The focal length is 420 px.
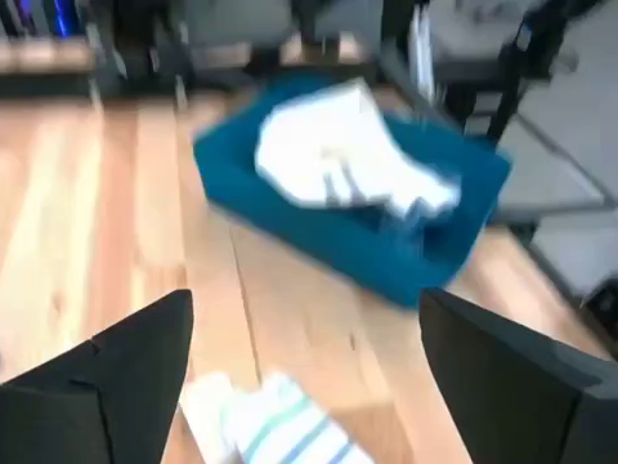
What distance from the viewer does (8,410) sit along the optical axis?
0.04 m

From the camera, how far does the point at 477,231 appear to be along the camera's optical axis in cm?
34.6

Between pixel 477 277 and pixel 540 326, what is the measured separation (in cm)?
6.3

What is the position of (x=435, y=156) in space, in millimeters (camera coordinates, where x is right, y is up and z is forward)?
(130, 78, 446)

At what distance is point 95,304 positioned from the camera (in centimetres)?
31.9

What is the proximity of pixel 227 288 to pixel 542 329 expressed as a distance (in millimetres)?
266

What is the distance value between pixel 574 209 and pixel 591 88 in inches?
55.42

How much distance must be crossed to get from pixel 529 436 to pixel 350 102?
1.223 feet

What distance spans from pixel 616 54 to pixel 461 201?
3.78m

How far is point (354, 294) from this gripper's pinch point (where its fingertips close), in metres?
0.26

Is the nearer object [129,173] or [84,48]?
[129,173]

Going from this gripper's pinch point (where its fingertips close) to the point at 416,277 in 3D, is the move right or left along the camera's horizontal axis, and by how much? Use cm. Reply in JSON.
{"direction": "right", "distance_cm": 8.0}

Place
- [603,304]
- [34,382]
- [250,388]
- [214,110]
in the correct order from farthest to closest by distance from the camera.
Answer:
1. [214,110]
2. [603,304]
3. [250,388]
4. [34,382]

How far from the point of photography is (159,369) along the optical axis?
0.08 metres

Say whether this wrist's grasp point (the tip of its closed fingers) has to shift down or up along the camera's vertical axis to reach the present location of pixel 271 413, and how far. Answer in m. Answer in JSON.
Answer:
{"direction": "down", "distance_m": 0.100}

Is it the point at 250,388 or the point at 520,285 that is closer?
the point at 250,388

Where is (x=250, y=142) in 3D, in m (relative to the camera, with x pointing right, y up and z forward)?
(-0.063, 0.095, 0.439)

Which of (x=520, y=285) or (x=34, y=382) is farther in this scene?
(x=520, y=285)

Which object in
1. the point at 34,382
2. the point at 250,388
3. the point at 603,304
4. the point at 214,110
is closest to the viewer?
the point at 34,382

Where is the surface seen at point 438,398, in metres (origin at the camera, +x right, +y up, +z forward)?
(0.092, -0.119, 0.305)

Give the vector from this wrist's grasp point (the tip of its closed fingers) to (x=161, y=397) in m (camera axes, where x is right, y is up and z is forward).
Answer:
(-0.030, -0.013, -0.030)

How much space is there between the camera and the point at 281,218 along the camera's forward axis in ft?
1.21

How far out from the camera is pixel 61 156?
1.447 feet

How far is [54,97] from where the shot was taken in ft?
1.70

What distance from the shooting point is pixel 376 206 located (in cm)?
35.9

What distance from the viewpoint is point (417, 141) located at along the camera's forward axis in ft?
1.49

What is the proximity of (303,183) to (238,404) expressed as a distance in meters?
0.17
